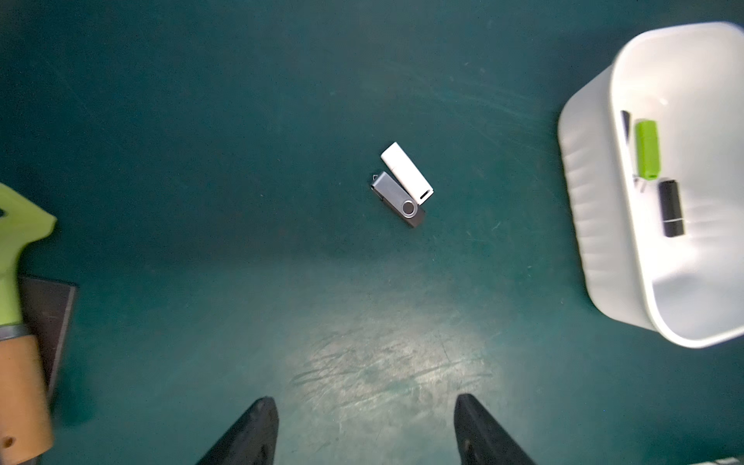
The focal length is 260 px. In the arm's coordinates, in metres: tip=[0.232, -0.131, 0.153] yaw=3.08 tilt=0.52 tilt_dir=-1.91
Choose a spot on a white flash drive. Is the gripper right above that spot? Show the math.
White flash drive: pixel (404, 170)
Where the gripper would land: (344, 305)
Gap right in the picture ≈ 0.054 m
Gap up in the picture ≈ 0.117 m
Picture right, in the arm's axes = (cos(yaw), sin(yaw)) = (cos(3.08), sin(3.08)) = (-0.998, 0.062)
Picture up, in the arm's axes = (-sin(yaw), cos(yaw)) = (-0.062, -0.998)
Move = gap right * picture right + gap up * picture up = 0.054 * (-0.998, 0.062) + 0.117 * (-0.062, -0.998) = (-0.061, -0.113) m
New position = tip + move = (0.232, -0.131) + (-0.061, -0.113) = (0.171, -0.244) m
Length of the move = sqrt((-0.061)^2 + (-0.113)^2) = 0.128 m
Lined up (within 0.02 m)? 0.128 >= 0.02, so no
